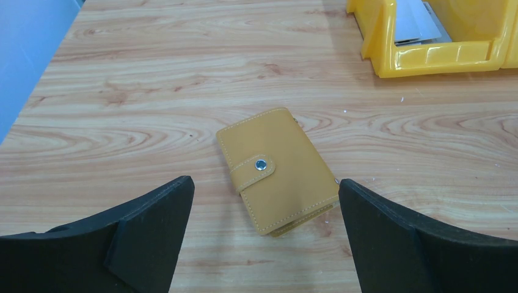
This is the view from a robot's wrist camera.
**What would the camera-frame (x forward, y left, z up) coordinates of the silver snap be, in cm, if you shifted the origin to the gripper's fingertips?**
7.0, 0.1, 0.6

